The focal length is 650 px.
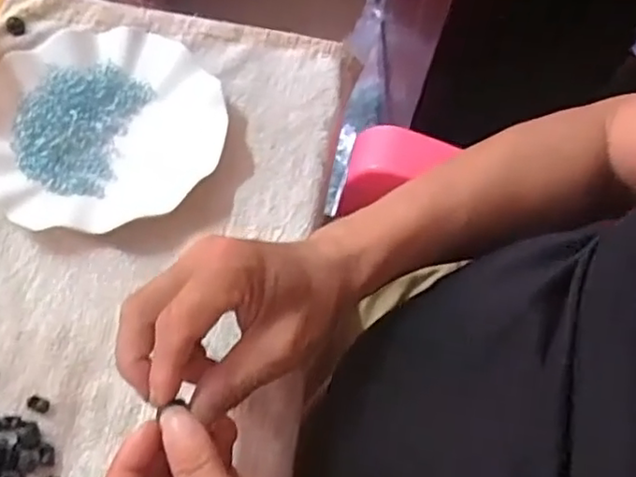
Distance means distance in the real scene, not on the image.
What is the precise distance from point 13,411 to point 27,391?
0.014 meters

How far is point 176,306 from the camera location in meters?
0.310

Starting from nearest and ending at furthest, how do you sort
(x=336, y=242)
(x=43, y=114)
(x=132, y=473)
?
(x=132, y=473), (x=336, y=242), (x=43, y=114)

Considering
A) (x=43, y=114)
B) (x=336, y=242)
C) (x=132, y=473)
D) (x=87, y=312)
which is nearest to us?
(x=132, y=473)

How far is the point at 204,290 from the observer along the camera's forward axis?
12.16 inches

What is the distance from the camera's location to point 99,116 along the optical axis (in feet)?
1.585

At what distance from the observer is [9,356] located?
0.392 metres

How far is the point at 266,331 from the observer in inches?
12.91

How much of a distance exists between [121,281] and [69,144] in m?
0.117

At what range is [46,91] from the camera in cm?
47.7

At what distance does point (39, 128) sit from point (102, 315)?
6.01 inches

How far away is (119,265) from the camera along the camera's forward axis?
0.427 m

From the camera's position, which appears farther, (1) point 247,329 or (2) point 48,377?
(2) point 48,377

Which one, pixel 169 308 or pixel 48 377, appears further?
pixel 48 377

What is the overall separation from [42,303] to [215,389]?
0.157 metres

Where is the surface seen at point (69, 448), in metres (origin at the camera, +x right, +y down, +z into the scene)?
(-0.143, 0.121, 0.369)

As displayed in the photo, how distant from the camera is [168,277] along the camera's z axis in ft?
1.067

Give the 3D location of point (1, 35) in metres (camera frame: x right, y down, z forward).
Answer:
(-0.262, -0.168, 0.526)

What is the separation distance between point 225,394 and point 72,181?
0.217m

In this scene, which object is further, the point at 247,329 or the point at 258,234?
the point at 258,234

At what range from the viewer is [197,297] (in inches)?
12.14

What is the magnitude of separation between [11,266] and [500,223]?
0.318m

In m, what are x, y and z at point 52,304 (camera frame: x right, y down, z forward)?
(-0.170, 0.042, 0.411)
